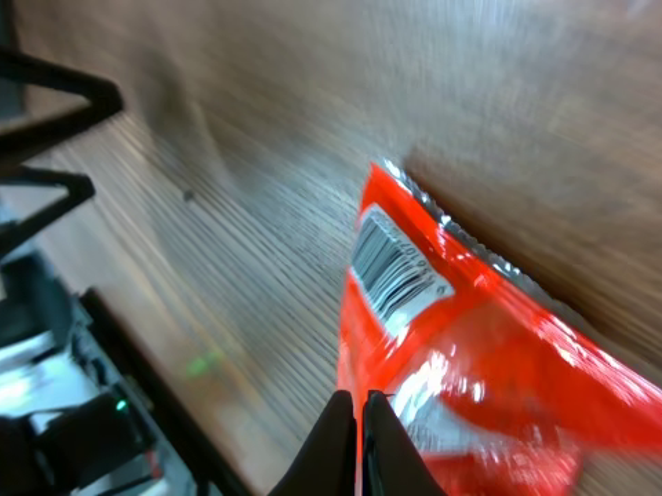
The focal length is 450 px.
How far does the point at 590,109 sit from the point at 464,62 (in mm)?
38

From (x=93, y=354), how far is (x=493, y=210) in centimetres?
42.6

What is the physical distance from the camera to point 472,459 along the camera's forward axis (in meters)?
0.15

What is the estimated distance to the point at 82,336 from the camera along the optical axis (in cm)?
45.1

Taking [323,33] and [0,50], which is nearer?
[323,33]

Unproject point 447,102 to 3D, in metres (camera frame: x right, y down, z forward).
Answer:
(0.035, -0.044, 0.133)

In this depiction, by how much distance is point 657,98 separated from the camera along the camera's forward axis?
0.10 metres

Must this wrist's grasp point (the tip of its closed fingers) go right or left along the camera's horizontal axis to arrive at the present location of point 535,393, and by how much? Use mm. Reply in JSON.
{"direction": "right", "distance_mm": 56}

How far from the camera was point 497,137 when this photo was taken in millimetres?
126

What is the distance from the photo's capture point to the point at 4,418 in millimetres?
350

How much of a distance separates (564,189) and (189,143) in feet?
0.64

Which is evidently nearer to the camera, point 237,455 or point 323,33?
point 323,33

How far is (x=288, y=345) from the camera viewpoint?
23.9 cm

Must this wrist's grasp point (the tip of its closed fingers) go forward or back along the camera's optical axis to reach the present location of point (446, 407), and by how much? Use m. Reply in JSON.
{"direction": "forward", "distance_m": 0.055}

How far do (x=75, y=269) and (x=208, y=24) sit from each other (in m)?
0.39

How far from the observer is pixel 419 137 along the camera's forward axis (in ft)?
0.47

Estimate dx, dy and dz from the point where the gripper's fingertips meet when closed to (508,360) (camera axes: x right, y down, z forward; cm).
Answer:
(4.9, 0.0, 4.0)

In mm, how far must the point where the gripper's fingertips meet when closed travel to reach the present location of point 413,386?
66

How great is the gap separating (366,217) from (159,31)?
160 millimetres

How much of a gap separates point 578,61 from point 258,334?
0.678ft

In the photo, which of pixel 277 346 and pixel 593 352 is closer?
pixel 593 352

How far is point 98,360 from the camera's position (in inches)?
16.86

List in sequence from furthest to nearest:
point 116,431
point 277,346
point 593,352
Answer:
point 116,431 → point 277,346 → point 593,352

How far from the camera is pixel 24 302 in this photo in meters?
1.96

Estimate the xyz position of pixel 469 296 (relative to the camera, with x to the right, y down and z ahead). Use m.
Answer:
(0.044, 0.016, 0.140)

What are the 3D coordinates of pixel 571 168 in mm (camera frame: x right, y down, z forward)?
(64, -21, 114)

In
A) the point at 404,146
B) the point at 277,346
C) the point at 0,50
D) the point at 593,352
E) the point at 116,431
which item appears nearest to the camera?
the point at 593,352
